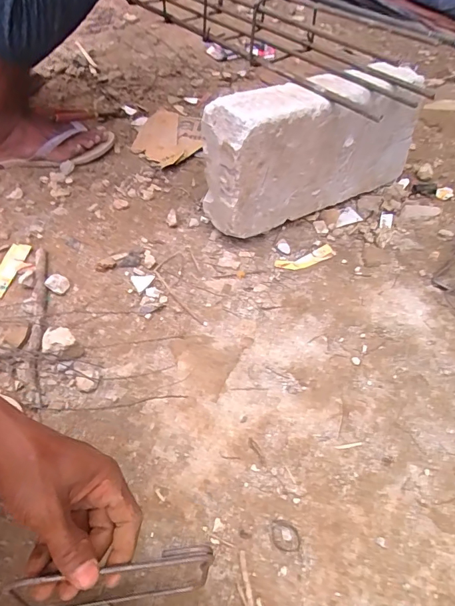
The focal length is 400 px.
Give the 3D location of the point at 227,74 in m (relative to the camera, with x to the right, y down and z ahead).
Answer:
(-0.001, -0.687, 1.211)

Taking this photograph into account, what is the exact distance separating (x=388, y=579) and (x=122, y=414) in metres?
0.324

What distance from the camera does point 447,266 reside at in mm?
679

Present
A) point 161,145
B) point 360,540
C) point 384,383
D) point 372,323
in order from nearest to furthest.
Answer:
point 360,540
point 384,383
point 372,323
point 161,145

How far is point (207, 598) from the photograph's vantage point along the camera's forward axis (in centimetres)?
37.3

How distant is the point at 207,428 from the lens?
469 millimetres

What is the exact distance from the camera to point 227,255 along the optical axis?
2.268 feet

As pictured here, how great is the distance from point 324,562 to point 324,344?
253 millimetres

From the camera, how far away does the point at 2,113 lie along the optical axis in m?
0.819

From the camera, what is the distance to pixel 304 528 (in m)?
0.413

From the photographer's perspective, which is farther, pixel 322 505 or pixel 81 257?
pixel 81 257

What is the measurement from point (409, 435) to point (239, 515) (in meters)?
0.221

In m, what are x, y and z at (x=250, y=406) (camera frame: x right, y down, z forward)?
(0.028, 0.125, 0.487)

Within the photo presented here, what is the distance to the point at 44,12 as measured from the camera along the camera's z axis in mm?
548

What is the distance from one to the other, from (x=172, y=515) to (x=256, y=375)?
0.185 metres

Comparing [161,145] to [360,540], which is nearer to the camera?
[360,540]

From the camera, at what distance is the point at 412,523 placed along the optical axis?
16.25 inches

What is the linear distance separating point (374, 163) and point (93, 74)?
0.921 metres

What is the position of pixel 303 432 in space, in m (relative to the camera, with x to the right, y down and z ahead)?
(0.089, 0.153, 0.475)

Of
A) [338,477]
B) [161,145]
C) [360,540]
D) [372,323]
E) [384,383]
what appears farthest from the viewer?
[161,145]

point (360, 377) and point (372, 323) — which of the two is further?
point (372, 323)

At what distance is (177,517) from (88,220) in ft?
1.824

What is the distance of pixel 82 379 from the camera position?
518mm
